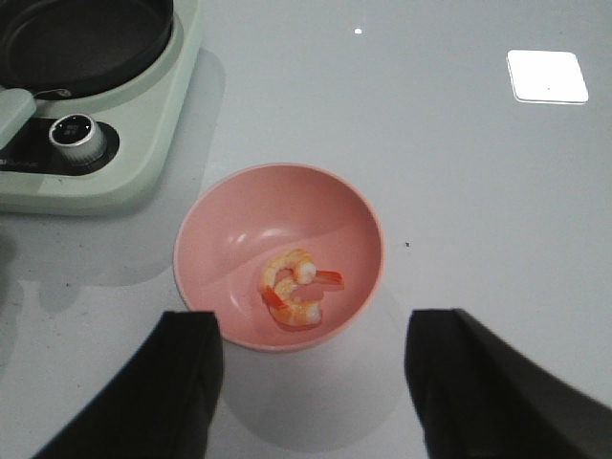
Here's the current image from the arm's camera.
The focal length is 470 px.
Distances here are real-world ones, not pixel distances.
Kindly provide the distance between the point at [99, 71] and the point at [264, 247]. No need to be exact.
19 cm
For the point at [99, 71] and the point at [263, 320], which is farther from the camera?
The point at [99, 71]
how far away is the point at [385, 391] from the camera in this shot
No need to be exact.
30 cm
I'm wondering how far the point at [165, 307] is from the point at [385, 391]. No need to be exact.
16 cm
